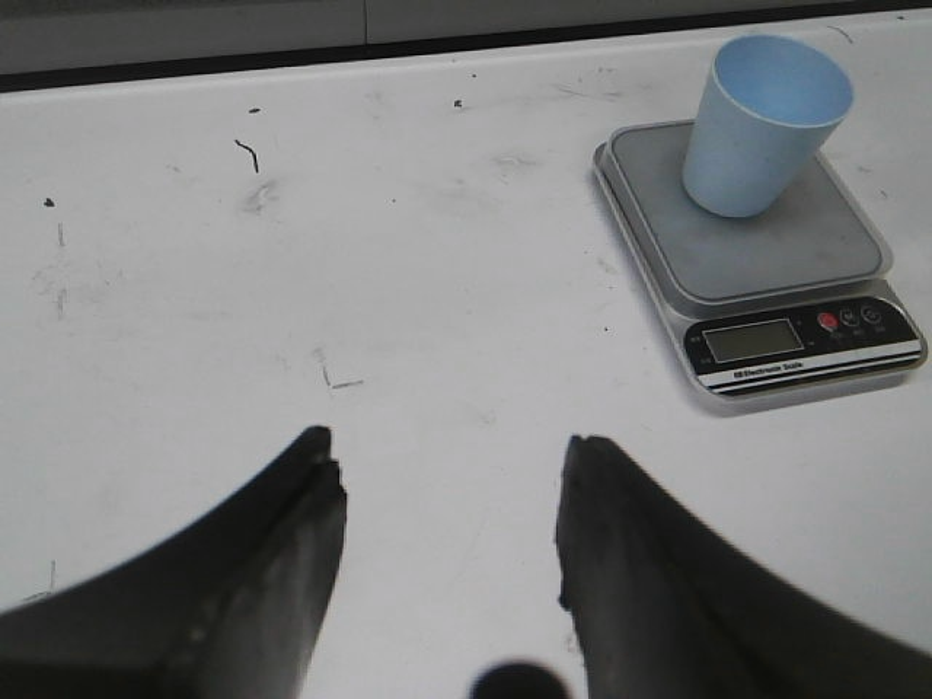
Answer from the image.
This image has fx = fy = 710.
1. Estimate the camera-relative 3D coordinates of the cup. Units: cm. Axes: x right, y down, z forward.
(17.5, -12.4, 40.9)
